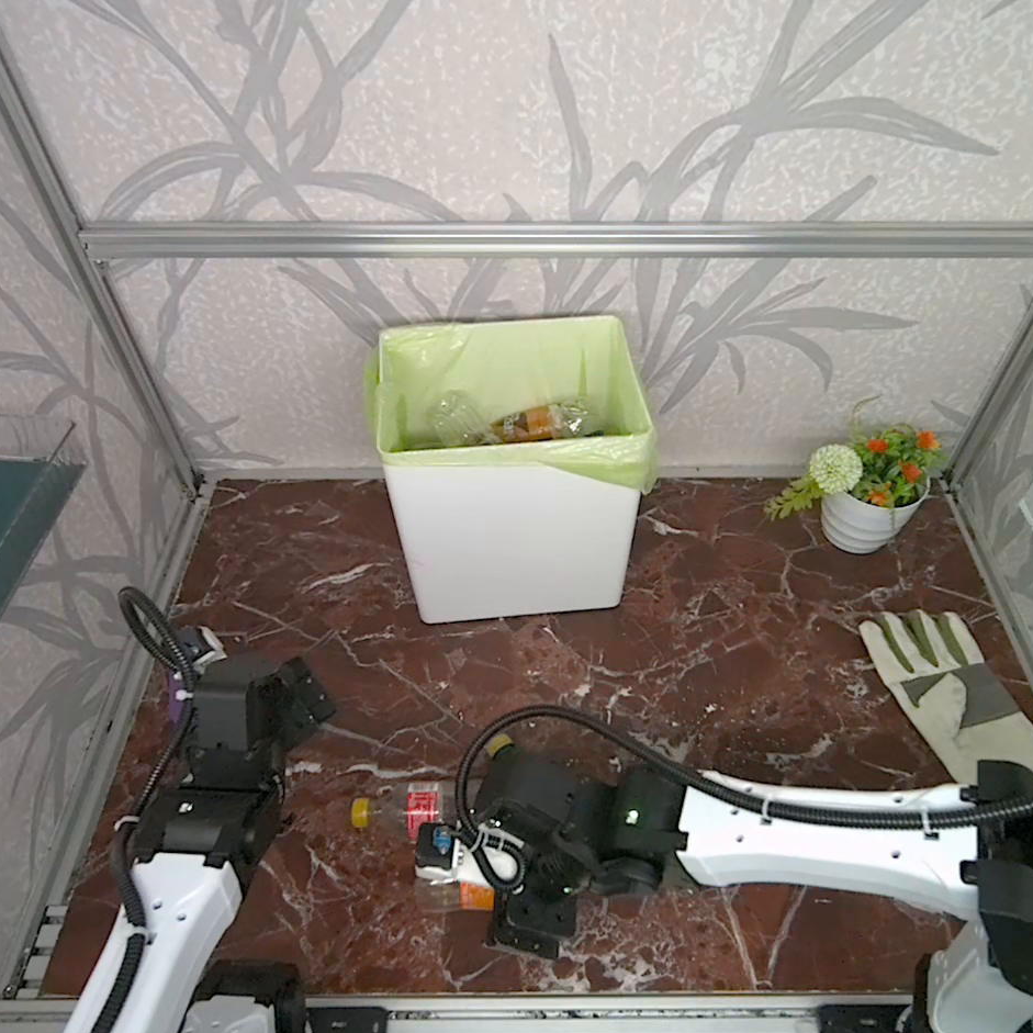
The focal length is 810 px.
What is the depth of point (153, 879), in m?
0.52
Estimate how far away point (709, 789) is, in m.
0.54
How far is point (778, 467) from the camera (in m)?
1.29
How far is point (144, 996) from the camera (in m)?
0.47
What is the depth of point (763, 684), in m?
1.01
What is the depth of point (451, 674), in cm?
102.3
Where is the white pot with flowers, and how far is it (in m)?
(862, 489), 1.047 m
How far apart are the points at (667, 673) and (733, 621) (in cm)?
12.4
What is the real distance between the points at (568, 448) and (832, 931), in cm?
56.3
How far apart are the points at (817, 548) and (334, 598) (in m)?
0.68
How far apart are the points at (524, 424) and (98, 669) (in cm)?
63.8
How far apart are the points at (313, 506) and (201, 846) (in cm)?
72.5
